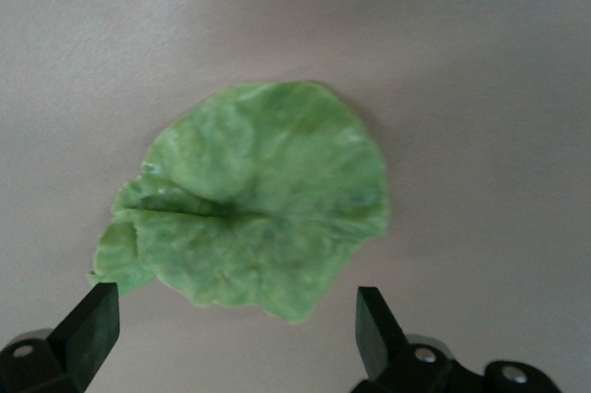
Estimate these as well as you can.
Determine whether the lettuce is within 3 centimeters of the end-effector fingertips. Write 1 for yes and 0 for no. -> 0
